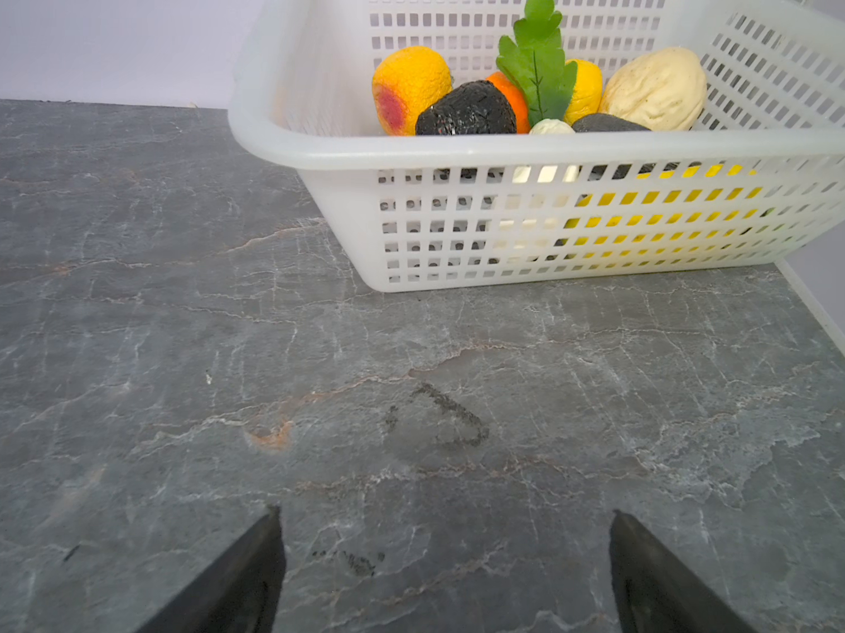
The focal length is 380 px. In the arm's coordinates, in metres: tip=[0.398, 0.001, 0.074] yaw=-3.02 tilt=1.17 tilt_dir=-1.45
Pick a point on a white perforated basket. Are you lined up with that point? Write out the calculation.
White perforated basket: at (832, 115)
Spot straight below the gripper: (439, 579)
Gap right in the picture ≈ 0.246 m
Gap up in the picture ≈ 0.223 m
Picture right, in the arm's axes = (cos(yaw), sin(yaw)) = (cos(-3.02), sin(-3.02)) = (-0.993, -0.121)
Picture up, in the arm's axes = (-sin(yaw), cos(yaw)) = (0.121, -0.993)
Move = gap right * picture right + gap up * picture up = 0.246 * (-0.993, -0.121) + 0.223 * (0.121, -0.993) = (-0.217, -0.251) m
Goal = tip + move = (0.398, 0.001) + (-0.217, -0.251) = (0.181, -0.250) m
Length of the move = sqrt((-0.217)^2 + (-0.251)^2) = 0.332 m
Lined up (within 0.02 m)? 0.332 >= 0.02, so no
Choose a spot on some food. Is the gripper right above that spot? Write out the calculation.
Food: at (412, 77)
Spot straight below the gripper: (439, 579)
Gap right in the picture ≈ -0.021 m
Gap up in the picture ≈ 0.273 m
Picture right, in the arm's axes = (cos(yaw), sin(yaw)) = (cos(-3.02), sin(-3.02)) = (-0.993, -0.121)
Picture up, in the arm's axes = (-sin(yaw), cos(yaw)) = (0.121, -0.993)
Move = gap right * picture right + gap up * picture up = -0.021 * (-0.993, -0.121) + 0.273 * (0.121, -0.993) = (0.054, -0.269) m
Goal = tip + move = (0.398, 0.001) + (0.054, -0.269) = (0.452, -0.268) m
Length of the move = sqrt(0.054^2 + (-0.269)^2) = 0.274 m
Lined up (within 0.02 m)? 0.274 >= 0.02, so no
